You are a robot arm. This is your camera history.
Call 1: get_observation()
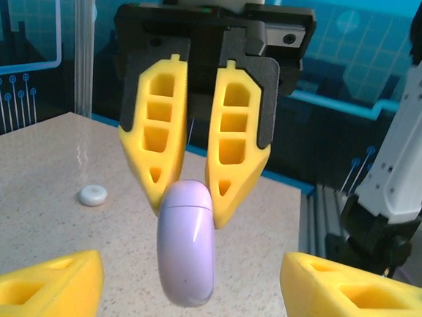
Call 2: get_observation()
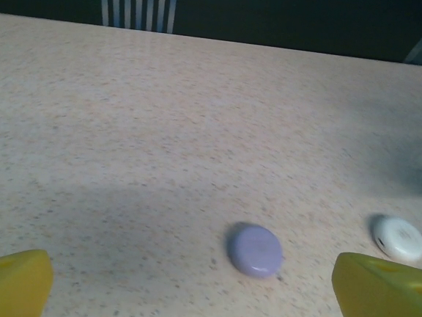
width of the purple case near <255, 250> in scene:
0.049 m.
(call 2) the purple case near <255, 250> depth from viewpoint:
0.260 m.
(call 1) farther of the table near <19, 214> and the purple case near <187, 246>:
The table.
